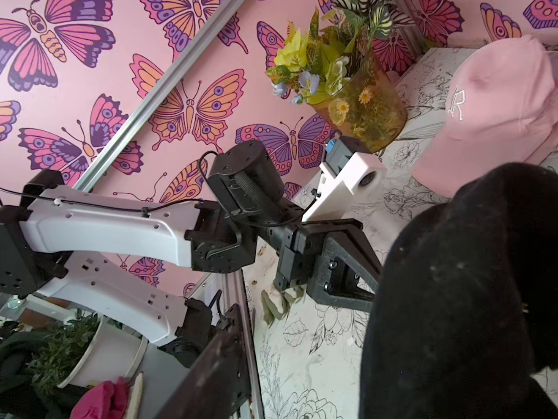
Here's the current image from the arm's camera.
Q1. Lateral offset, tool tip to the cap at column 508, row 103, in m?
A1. right 0.240 m

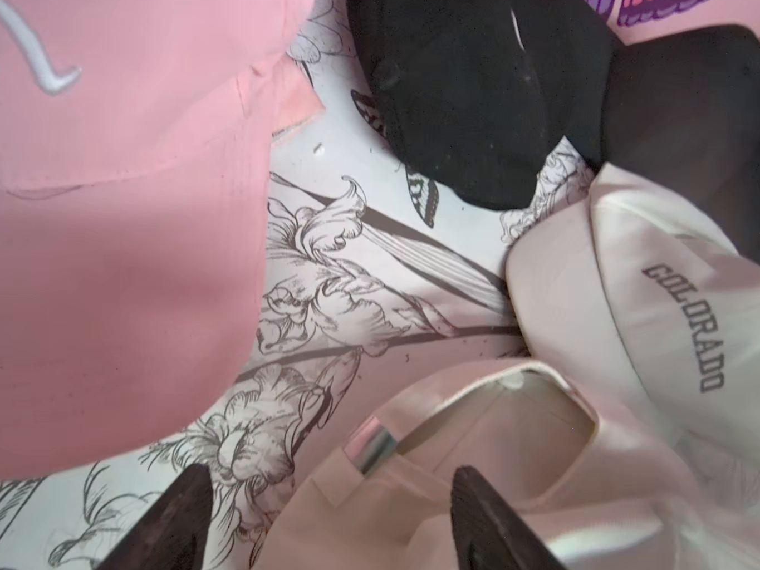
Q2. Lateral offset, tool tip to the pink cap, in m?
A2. left 0.074 m

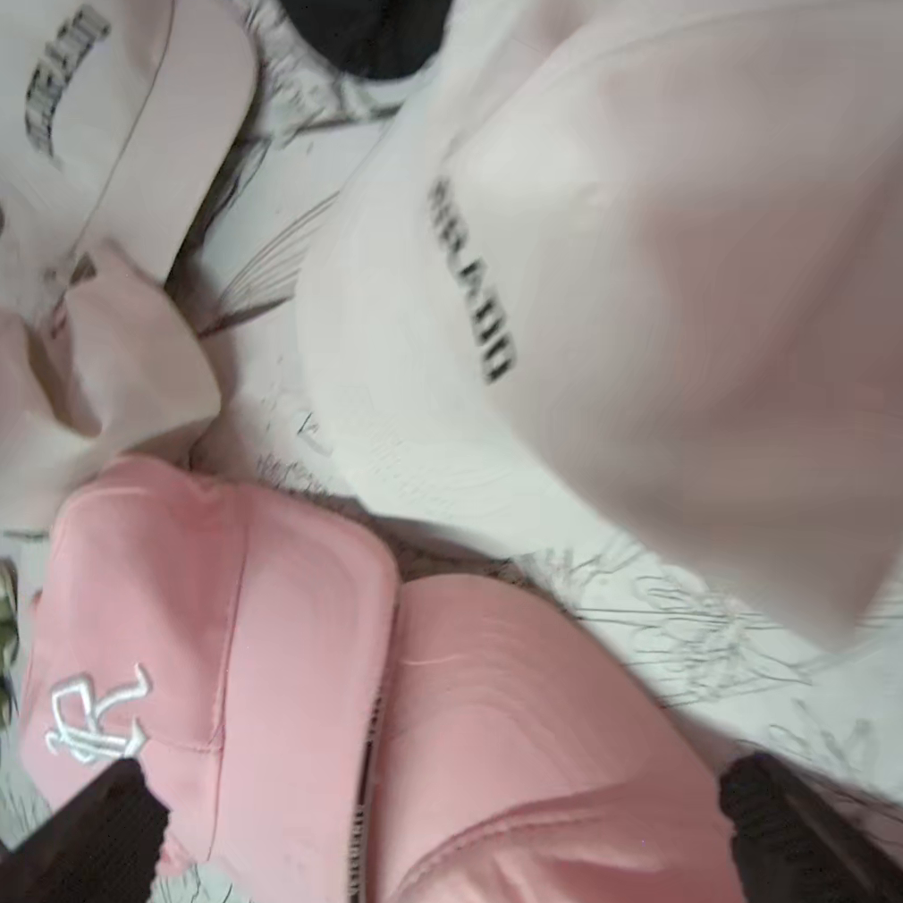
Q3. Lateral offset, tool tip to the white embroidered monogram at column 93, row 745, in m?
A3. left 0.133 m

